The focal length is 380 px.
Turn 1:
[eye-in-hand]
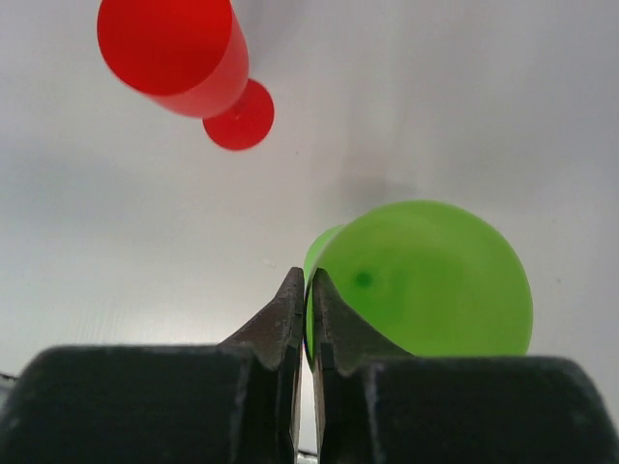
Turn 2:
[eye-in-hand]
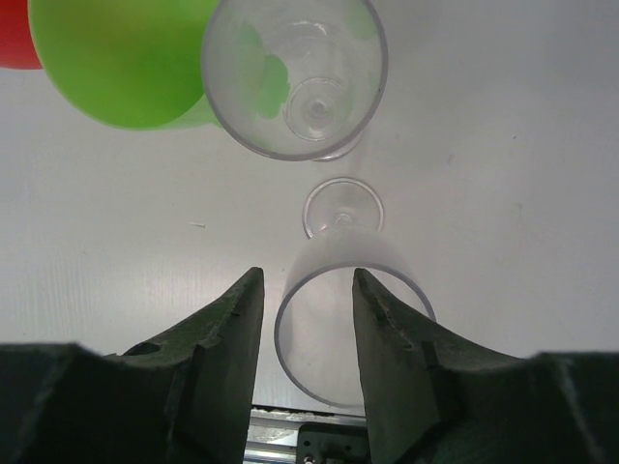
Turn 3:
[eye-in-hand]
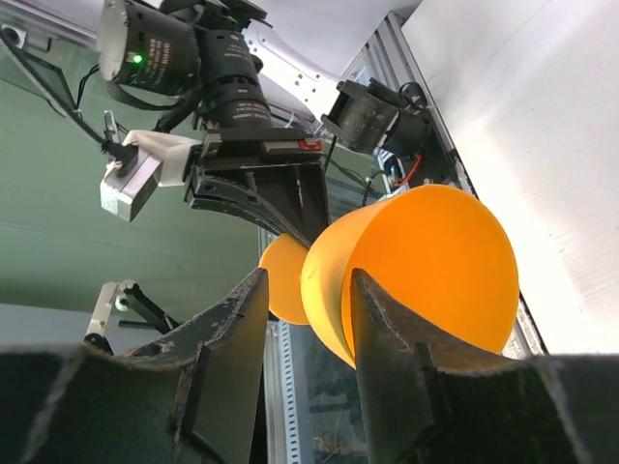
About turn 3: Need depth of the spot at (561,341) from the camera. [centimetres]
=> about 34.2 cm
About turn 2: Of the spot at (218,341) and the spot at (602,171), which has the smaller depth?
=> the spot at (218,341)
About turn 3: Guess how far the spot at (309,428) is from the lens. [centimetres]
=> about 63.6 cm
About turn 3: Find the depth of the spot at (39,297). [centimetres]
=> about 163.0 cm
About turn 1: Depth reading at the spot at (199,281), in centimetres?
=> about 38.8 cm
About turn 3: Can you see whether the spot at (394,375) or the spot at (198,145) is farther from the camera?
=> the spot at (198,145)
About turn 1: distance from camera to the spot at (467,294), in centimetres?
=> about 16.6 cm
